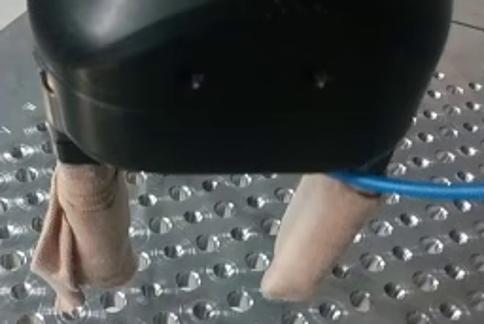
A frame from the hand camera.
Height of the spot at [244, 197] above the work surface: 0 mm
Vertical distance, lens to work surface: 167 mm
